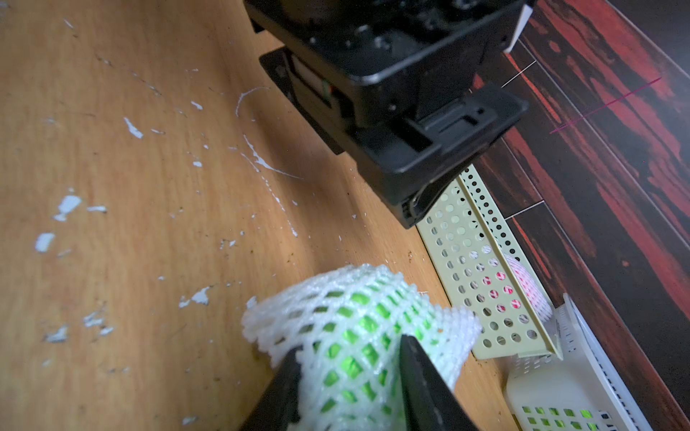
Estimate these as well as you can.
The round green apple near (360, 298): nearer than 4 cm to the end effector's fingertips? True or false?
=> true
